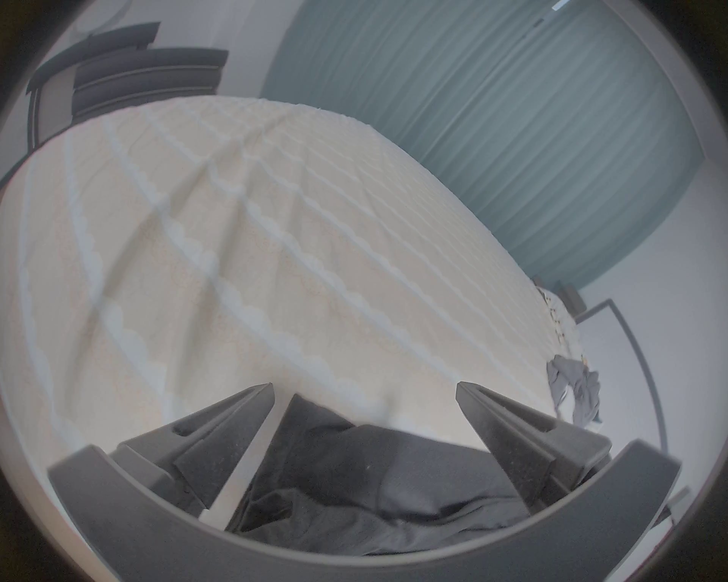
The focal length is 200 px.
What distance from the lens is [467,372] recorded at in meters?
0.220

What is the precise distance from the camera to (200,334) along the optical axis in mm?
101

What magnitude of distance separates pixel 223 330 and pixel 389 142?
1.124 m

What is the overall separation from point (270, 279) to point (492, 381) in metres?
0.314

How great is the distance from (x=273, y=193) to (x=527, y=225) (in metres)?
1.635

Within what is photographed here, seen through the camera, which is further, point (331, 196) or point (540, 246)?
point (540, 246)

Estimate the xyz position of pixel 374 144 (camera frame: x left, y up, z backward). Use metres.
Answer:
(-0.042, 0.557, -0.641)

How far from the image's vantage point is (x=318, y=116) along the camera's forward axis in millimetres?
519

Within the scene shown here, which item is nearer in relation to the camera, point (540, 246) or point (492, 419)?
point (492, 419)

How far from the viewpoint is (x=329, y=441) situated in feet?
0.338

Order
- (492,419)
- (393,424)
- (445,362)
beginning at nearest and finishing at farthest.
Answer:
(492,419), (393,424), (445,362)

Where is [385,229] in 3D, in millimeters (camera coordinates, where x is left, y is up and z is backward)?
(-34, 93, -291)

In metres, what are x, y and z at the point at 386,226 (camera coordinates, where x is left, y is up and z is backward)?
(-0.037, 0.101, -0.299)

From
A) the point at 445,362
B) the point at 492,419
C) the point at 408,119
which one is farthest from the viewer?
the point at 408,119

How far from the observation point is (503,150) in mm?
940

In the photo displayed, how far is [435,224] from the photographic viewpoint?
0.439 metres

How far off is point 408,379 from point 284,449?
0.391 ft

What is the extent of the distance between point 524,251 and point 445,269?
144.5 centimetres

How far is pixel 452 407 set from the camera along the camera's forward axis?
0.179 m

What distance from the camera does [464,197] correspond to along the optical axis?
4.049 feet

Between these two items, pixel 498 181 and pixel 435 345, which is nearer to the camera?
pixel 435 345

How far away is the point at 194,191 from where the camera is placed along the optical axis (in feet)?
0.471

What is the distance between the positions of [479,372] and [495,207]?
1415 millimetres
